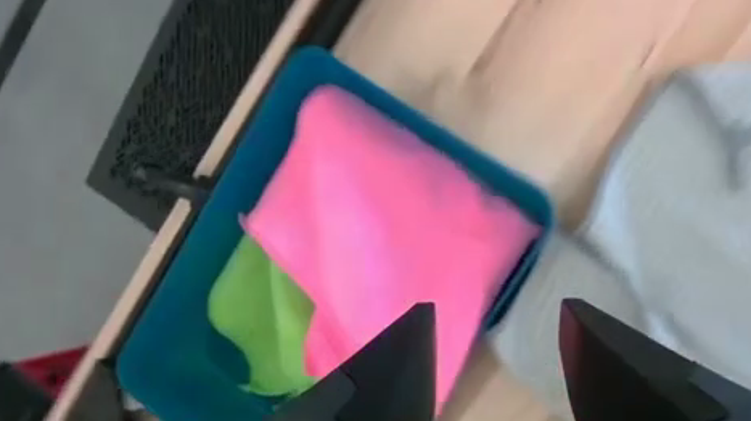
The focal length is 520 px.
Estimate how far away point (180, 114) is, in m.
0.71
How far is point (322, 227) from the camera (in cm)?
31.4
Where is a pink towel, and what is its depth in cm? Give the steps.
Location: (370, 228)
Opposite edges: (307, 372), (431, 148)
Size in pixels = √((431 - 307)² + (372 - 148)²) = 256 px
Real size ≈ 15.6 cm
Depth = focal length × real size / size in pixels = 520 × 15.6 / 256 = 31.7 cm
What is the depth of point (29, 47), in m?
1.46
